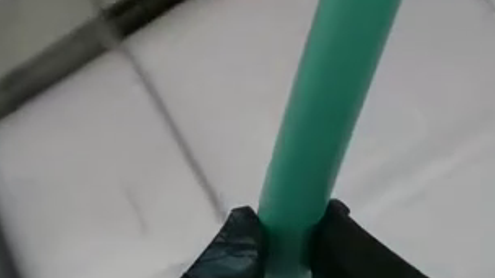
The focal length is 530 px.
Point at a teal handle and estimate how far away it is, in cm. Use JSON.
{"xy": [362, 17], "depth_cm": 7.0}
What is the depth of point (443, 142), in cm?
34.1
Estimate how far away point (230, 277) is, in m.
0.07
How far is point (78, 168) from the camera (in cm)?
38.8
